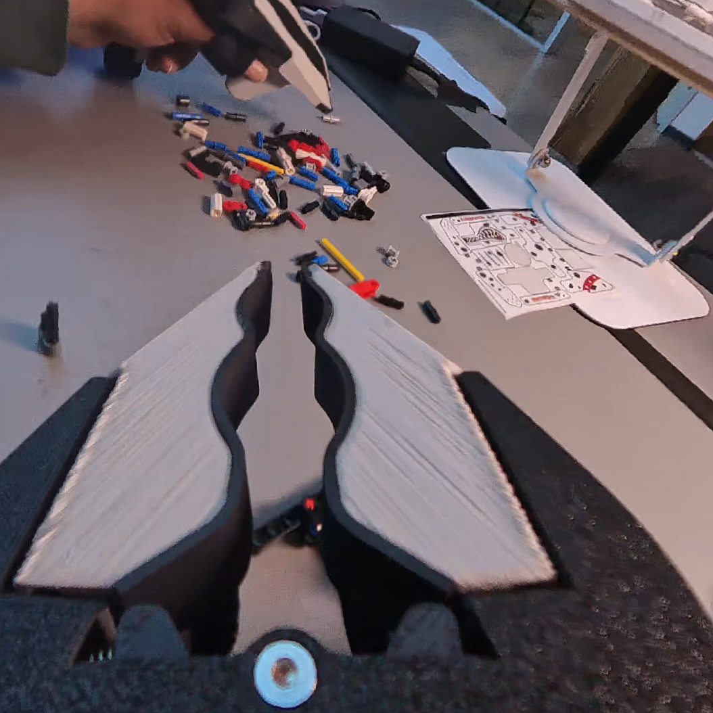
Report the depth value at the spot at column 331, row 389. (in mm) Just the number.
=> 107
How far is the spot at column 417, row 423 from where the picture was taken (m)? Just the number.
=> 0.088
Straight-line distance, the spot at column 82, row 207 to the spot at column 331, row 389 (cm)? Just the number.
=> 25.5
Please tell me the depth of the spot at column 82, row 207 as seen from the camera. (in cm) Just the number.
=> 29.0
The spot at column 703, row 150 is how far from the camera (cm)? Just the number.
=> 351.1
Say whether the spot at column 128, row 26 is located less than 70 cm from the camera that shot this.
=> Yes
